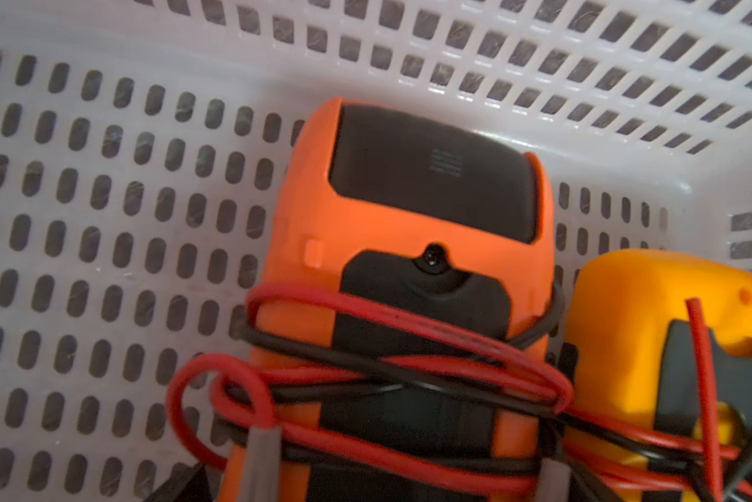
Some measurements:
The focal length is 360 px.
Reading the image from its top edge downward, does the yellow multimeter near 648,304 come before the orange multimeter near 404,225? no
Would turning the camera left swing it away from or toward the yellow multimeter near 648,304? away from
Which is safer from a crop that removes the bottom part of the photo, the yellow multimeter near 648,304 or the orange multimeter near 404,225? the orange multimeter
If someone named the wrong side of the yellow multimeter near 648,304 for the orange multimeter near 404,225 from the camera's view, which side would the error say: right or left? right
